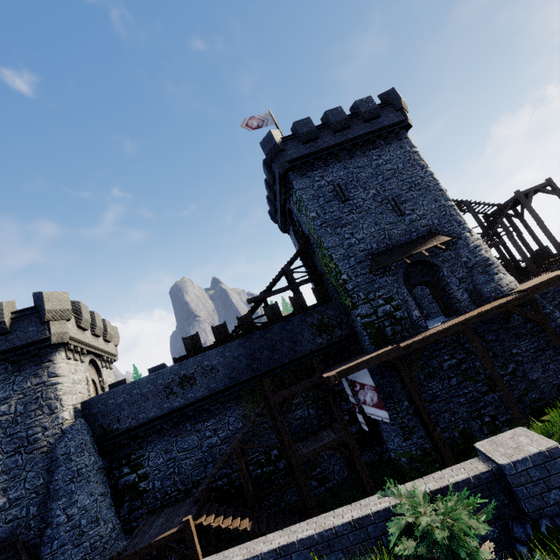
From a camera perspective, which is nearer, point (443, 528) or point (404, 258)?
point (443, 528)

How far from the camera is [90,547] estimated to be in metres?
13.3

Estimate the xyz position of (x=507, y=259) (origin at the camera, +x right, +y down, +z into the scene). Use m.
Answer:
(18.75, -1.69, 23.03)

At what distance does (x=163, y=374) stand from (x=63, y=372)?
17.9 feet

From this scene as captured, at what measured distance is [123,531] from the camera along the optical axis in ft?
51.3

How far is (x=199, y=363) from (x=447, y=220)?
1928 centimetres

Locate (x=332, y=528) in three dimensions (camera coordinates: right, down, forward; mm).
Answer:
(961, 4595, 5168)

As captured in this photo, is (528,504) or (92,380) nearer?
(528,504)

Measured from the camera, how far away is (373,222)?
1938 centimetres

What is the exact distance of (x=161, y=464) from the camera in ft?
54.9

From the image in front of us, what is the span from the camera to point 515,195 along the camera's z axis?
2264 centimetres

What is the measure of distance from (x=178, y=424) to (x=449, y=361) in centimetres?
1662

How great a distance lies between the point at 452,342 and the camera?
16.6 m

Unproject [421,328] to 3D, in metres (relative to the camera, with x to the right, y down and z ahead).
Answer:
(8.61, 2.96, 17.06)

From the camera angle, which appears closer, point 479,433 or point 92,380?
point 479,433

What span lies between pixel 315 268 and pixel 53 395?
60.3 ft

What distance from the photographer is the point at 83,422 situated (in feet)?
53.0

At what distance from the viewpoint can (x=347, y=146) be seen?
20.8 metres

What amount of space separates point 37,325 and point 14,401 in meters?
4.10

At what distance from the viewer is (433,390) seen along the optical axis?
1551cm

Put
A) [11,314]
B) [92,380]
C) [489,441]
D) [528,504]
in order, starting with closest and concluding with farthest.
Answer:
[528,504] → [489,441] → [11,314] → [92,380]

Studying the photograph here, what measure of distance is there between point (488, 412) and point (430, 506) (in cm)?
1454

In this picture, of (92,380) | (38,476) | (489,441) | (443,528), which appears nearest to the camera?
(443,528)
